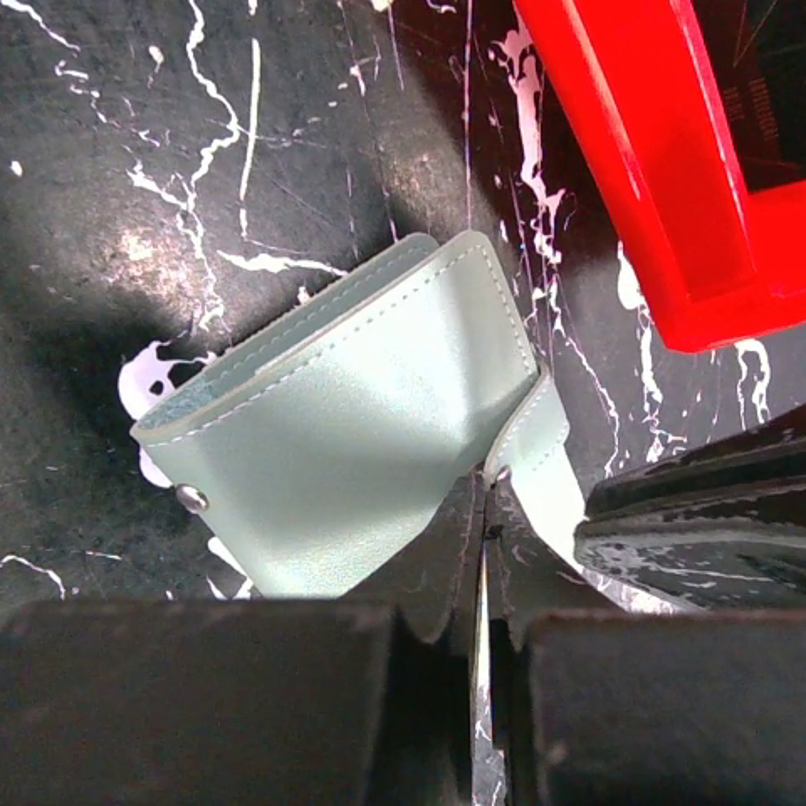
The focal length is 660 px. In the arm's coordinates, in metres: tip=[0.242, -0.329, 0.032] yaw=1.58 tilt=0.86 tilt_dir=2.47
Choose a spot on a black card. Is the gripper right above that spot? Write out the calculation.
Black card: at (766, 46)
Where the gripper would land: (482, 494)
Offset right in the image ≈ 0.057 m
Offset up in the image ≈ 0.098 m
Image right, in the arm's axes = (cos(yaw), sin(yaw)) = (cos(1.58), sin(1.58)) = (-0.009, 1.000)
Image up, in the arm's axes = (-sin(yaw), cos(yaw)) = (-1.000, -0.009)
Move = offset right * image right + offset up * image up = 0.057 * (-0.009, 1.000) + 0.098 * (-1.000, -0.009) = (-0.099, 0.056) m
Goal = tip + move = (0.242, -0.329) + (-0.099, 0.056) = (0.143, -0.273) m
Length of the move = sqrt((-0.099)^2 + 0.056^2) = 0.114 m
Lined up (within 0.02 m)? 0.114 >= 0.02, so no
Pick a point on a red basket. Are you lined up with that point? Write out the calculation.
Red basket: at (736, 264)
Where the gripper would land: (482, 494)
Offset right in the image ≈ 0.053 m
Offset up in the image ≈ 0.052 m
Image right, in the arm's axes = (cos(yaw), sin(yaw)) = (cos(1.58), sin(1.58)) = (-0.009, 1.000)
Image up, in the arm's axes = (-sin(yaw), cos(yaw)) = (-1.000, -0.009)
Move = offset right * image right + offset up * image up = 0.053 * (-0.009, 1.000) + 0.052 * (-1.000, -0.009) = (-0.052, 0.053) m
Goal = tip + move = (0.242, -0.329) + (-0.052, 0.053) = (0.190, -0.276) m
Length of the move = sqrt((-0.052)^2 + 0.053^2) = 0.074 m
Lined up (within 0.02 m)? 0.074 >= 0.02, so no
